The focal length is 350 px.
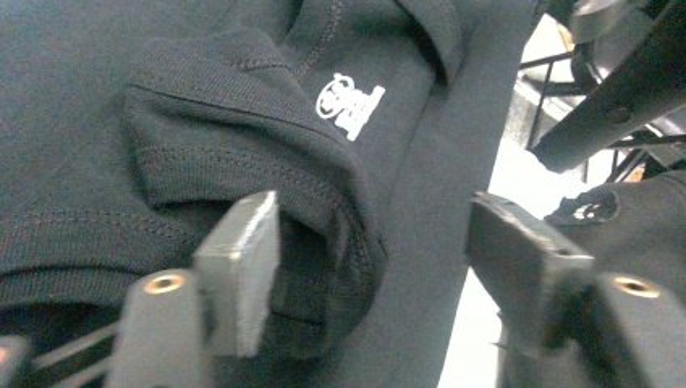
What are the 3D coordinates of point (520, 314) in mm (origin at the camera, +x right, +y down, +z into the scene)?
(39, 27, 77)

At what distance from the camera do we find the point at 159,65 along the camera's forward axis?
104mm

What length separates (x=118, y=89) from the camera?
0.131 metres

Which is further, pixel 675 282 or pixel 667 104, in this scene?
pixel 667 104

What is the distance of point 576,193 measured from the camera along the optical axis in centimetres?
27.9

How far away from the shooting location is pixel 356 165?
10.4 cm

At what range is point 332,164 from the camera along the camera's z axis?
10.5 cm

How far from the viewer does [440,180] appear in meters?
0.168

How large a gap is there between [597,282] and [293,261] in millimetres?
91

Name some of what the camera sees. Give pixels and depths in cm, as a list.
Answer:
- logo (351, 101): 15.2 cm

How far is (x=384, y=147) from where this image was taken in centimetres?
15.6

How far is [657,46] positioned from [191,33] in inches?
16.47

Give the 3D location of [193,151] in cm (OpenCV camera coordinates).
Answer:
(-4.4, -1.2, 10.4)

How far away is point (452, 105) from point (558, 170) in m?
0.384

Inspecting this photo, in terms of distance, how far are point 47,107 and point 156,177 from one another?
5.7 centimetres

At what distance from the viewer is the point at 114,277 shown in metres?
0.093

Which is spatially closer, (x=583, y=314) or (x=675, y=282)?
(x=583, y=314)

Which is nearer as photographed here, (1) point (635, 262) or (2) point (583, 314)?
(2) point (583, 314)
